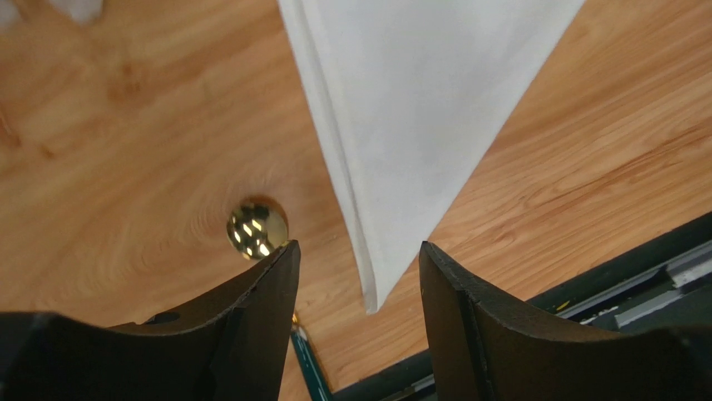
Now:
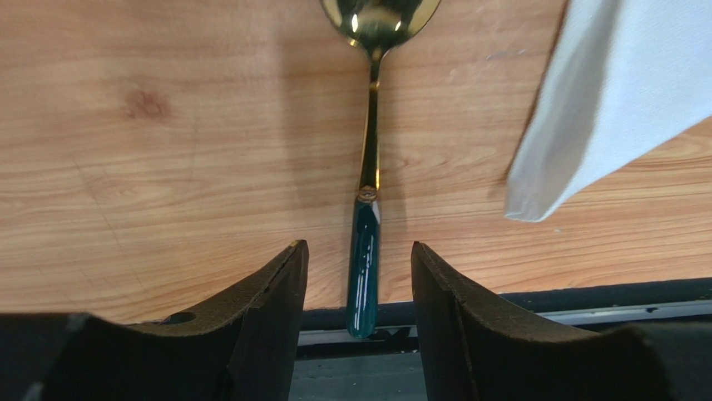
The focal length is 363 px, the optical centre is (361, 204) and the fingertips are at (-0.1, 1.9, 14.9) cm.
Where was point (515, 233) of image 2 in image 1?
[386, 319]
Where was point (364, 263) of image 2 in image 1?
[310, 370]
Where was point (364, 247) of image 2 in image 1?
[304, 359]
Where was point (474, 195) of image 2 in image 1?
[352, 306]
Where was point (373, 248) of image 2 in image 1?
[310, 358]
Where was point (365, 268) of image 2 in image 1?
[313, 372]
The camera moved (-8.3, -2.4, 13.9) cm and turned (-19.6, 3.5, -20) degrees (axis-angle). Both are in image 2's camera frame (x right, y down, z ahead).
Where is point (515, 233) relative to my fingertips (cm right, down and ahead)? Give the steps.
In image 1: (386, 319)
Lens distortion: small
Without the rotation = (386, 319) rotated by (19.6, -3.5, 20) degrees = (345, 191)
Parallax in x = 345 - 515 = -170 px
Pixels from centre = 345 - 361 = -16 px
Depth = (focal length * move right - pixels from centre * move ahead) / parallax = (363 * (-8.3) - (-16) * 13.9) / (-170) = (-3012.9 - (-222.4)) / (-170) = -2790.5 / (-170) = 16.4 cm
Right of the camera = (x - centre x) * depth / focal length = (515 - 361) * 16.4 / 363 = 7.0 cm
Down from the camera = (y - centre y) * depth / focal length = (233 - 204) * 16.4 / 363 = 1.3 cm
Offset = (right, down, depth) - fingertips = (7.0, 1.3, 16.4) - (-0.1, 1.9, 14.9) = (7.1, -0.6, 1.5) cm
If I closed now, would that point be between the fingertips? no
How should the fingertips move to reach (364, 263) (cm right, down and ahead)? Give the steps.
In image 1: (310, 370)
Lens distortion: small
Without the rotation = (310, 370) rotated by (19.6, -3.5, 20) degrees = (263, 211)
Parallax in x = 263 - 364 = -101 px
Pixels from centre = 263 - 361 = -98 px
Depth = (focal length * move right - pixels from centre * move ahead) / parallax = (363 * (-8.3) - (-98) * 13.9) / (-101) = (-3012.9 - (-1362.2)) / (-101) = -1650.7 / (-101) = 16.3 cm
Right of the camera = (x - centre x) * depth / focal length = (364 - 361) * 16.3 / 363 = 0.1 cm
Down from the camera = (y - centre y) * depth / focal length = (263 - 204) * 16.3 / 363 = 2.6 cm
Offset = (right, down, depth) - fingertips = (0.1, 2.6, 16.3) - (-0.1, 1.9, 14.9) = (0.2, 0.7, 1.4) cm
If I closed now, would that point be between the fingertips? maybe
